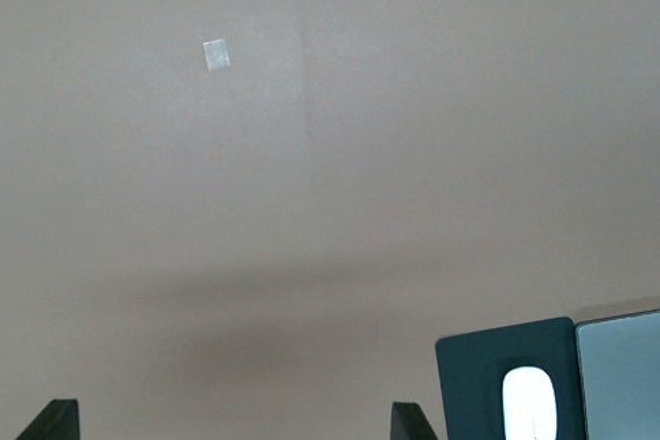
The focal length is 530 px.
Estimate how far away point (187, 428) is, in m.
0.627
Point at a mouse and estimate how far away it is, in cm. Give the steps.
Location: (527, 410)
Endpoints: (504, 414), (557, 410)
Span in pixels = sqrt((557 - 504)**2 + (414 - 410)**2) = 53 px
Real span ~ 6.2 cm
Distance from the camera = focal length * real span / span in pixels = 530 * 6.2 / 53 = 62.0 cm
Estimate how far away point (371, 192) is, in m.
0.593
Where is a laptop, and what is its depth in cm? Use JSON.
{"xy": [648, 393], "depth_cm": 61.3}
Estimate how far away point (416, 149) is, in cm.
58.7
